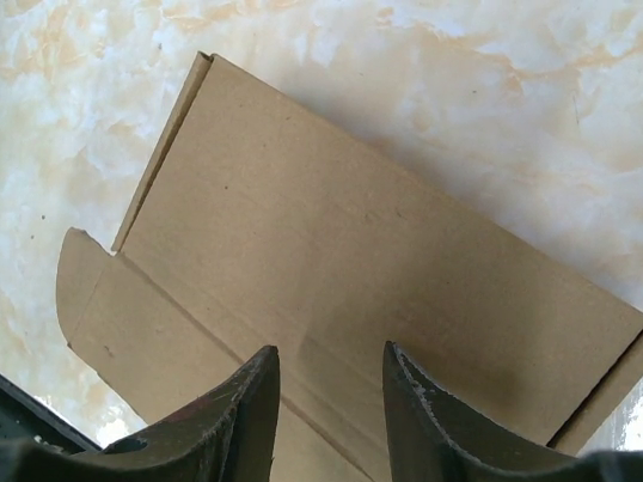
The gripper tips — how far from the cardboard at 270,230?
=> 5.1 cm
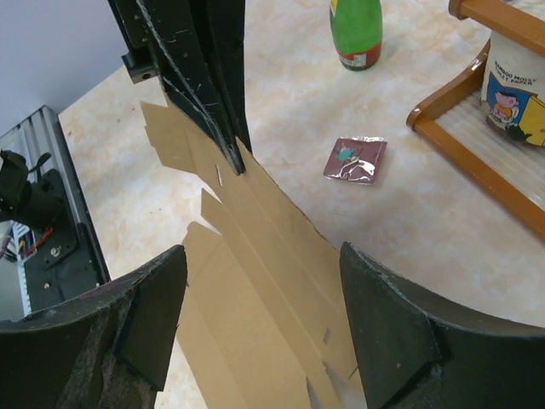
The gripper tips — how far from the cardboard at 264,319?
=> 25.8 cm
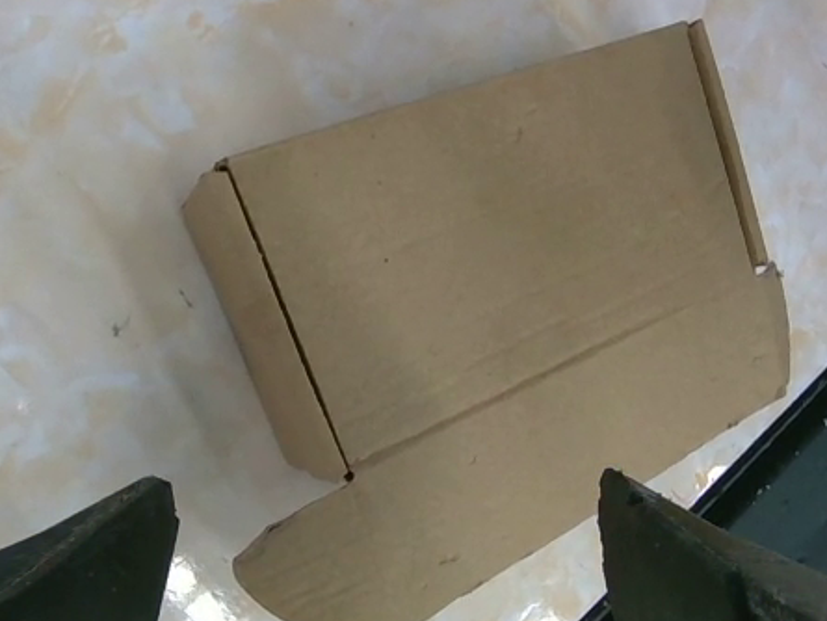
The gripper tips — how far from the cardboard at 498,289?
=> 9.5 cm
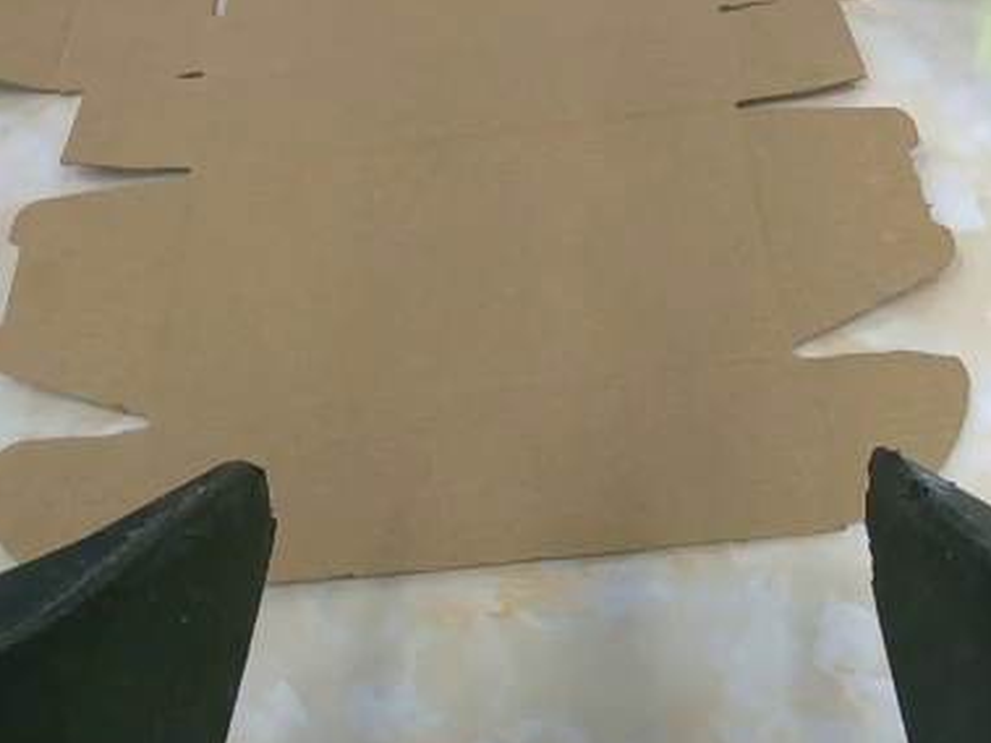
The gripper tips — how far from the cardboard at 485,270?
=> 15.0 cm
